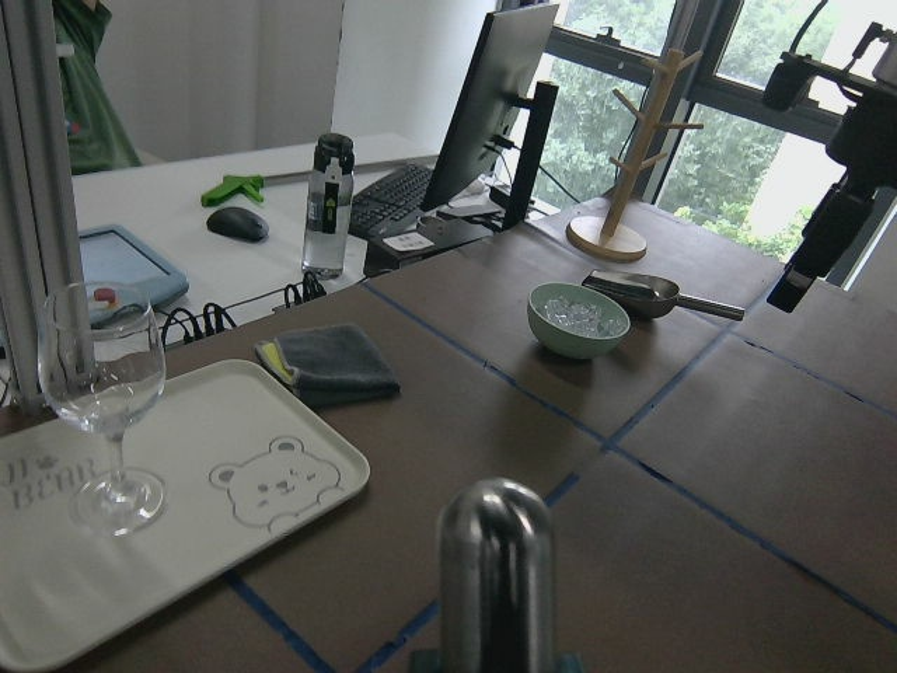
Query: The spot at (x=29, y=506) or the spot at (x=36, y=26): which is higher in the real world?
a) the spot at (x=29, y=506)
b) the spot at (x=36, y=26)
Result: b
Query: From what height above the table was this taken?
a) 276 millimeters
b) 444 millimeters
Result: b
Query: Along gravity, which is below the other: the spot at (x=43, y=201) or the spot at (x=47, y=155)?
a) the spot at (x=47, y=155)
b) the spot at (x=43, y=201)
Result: b
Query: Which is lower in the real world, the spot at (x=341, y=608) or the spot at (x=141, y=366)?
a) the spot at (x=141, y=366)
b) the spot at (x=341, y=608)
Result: b
